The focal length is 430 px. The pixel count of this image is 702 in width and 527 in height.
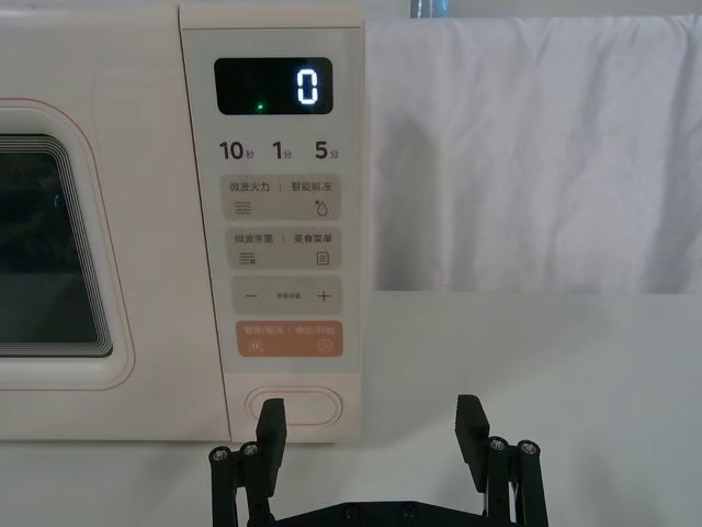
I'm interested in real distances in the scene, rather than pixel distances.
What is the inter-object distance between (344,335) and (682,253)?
1.837ft

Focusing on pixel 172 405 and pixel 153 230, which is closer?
pixel 153 230

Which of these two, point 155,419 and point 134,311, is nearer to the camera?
point 134,311

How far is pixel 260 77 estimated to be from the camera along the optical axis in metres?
0.19

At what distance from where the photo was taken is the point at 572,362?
381 mm

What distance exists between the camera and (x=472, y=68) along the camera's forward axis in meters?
0.51

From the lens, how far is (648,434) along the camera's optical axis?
30.1 cm

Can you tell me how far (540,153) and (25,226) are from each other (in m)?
0.53

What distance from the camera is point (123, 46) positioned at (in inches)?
7.43

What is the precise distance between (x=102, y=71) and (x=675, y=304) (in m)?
0.58

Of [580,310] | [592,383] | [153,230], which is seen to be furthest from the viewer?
[580,310]

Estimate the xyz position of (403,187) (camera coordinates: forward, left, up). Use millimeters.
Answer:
(569, -69, 104)

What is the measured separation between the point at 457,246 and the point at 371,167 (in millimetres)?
160

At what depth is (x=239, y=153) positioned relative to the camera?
0.673 ft

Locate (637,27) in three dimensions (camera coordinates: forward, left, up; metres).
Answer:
(0.486, -0.326, 0.271)

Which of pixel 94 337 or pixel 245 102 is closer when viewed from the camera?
pixel 245 102

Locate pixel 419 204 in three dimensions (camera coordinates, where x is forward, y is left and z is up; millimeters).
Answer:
(576, -92, 82)

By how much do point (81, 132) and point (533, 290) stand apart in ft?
1.87

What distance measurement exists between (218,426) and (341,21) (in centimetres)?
23.3

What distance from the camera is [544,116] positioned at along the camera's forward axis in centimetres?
52.6

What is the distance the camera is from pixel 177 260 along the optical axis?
0.741 ft

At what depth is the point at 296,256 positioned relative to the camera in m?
0.22

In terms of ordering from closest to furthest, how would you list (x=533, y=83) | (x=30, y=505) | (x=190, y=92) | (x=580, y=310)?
(x=190, y=92)
(x=30, y=505)
(x=580, y=310)
(x=533, y=83)
